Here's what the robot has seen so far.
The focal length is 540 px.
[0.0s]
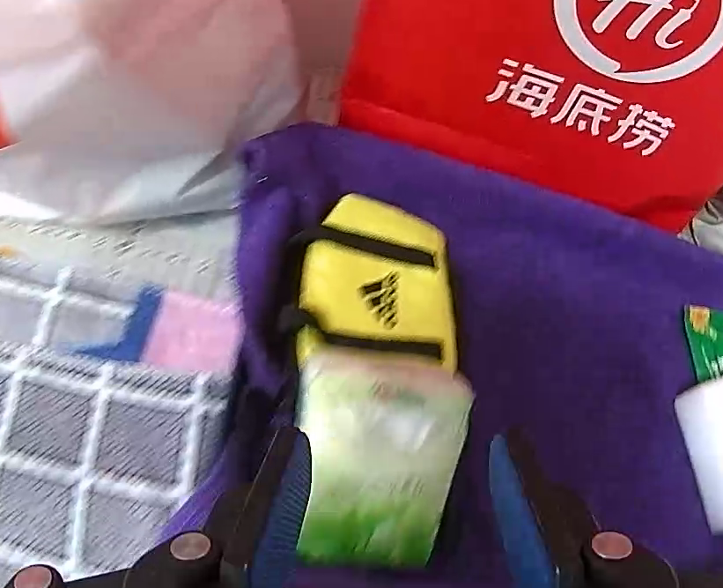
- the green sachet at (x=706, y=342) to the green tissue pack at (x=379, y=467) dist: 24.1 cm
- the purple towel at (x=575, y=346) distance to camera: 26.6 cm
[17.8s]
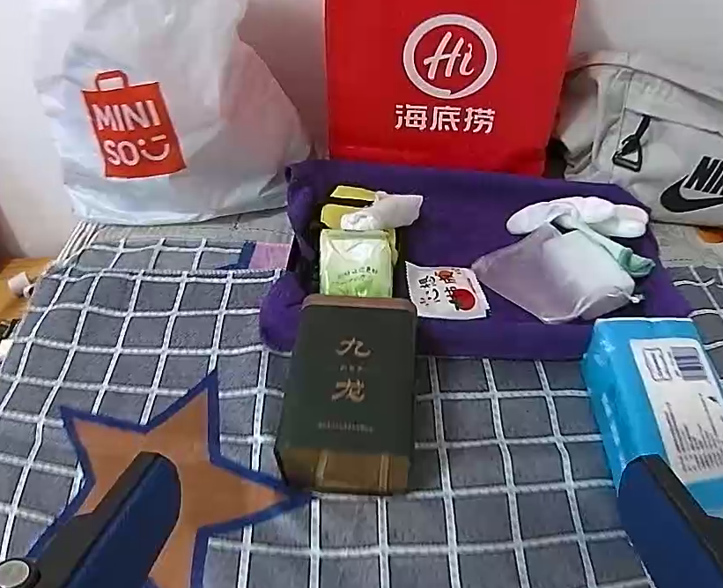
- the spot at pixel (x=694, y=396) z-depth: 31.3 cm
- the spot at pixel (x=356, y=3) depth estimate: 42.3 cm
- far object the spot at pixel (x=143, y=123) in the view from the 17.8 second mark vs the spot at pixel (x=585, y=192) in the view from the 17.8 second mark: the spot at pixel (x=585, y=192) in the view from the 17.8 second mark
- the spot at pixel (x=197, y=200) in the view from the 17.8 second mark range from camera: 48.2 cm
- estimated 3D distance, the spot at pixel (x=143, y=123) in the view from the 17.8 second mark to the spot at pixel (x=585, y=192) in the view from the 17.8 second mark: 43.1 cm
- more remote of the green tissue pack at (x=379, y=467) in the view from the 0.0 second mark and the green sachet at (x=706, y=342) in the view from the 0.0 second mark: the green sachet
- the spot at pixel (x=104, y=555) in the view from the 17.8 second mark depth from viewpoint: 7.7 cm
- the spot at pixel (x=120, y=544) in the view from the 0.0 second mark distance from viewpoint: 17.8 cm
